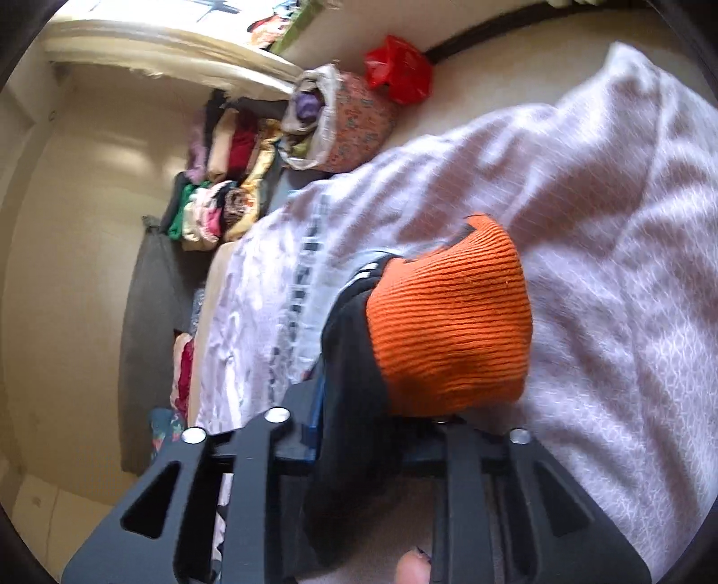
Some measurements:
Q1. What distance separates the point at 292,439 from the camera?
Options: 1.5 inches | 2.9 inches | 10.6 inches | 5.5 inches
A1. 2.9 inches

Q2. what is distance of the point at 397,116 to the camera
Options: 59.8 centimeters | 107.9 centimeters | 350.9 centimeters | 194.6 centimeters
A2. 107.9 centimeters

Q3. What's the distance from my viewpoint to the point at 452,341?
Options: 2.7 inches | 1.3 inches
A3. 2.7 inches

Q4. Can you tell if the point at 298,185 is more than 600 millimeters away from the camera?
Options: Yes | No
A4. Yes

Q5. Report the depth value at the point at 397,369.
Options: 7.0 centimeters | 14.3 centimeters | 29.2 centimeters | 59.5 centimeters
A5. 7.0 centimeters

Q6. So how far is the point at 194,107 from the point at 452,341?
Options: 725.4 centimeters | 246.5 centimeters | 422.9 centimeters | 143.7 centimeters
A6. 246.5 centimeters

